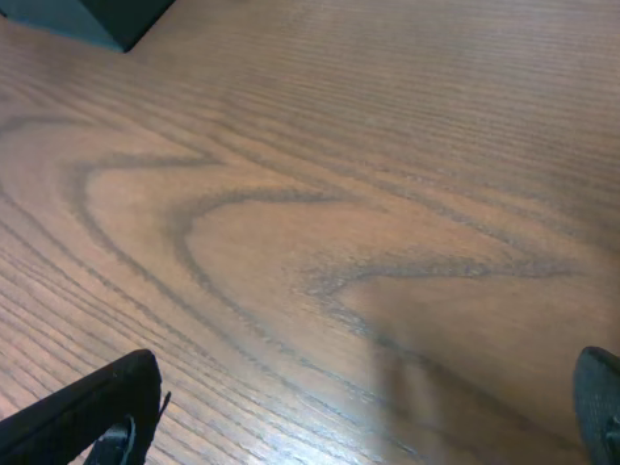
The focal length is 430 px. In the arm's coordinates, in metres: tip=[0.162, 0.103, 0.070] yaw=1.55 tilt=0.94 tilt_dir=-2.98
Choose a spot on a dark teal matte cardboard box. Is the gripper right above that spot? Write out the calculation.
Dark teal matte cardboard box: at (107, 19)
Where the gripper would land: (412, 414)
Offset right in the picture ≈ -0.198 m
Offset up in the picture ≈ 0.256 m
Picture right, in the arm's axes = (cos(yaw), sin(yaw)) = (cos(1.55), sin(1.55)) = (0.021, 1.000)
Picture up, in the arm's axes = (-sin(yaw), cos(yaw)) = (-1.000, 0.021)
Move = offset right · picture right + offset up · picture up = -0.198 · (0.021, 1.000) + 0.256 · (-1.000, 0.021) = (-0.260, -0.193) m
Goal = tip + move = (0.162, 0.103) + (-0.260, -0.193) = (-0.098, -0.090) m
Distance to move = √((-0.260)² + (-0.193)²) = 0.324 m
Lined up (within 0.02 m)? 0.324 ≥ 0.02, so no
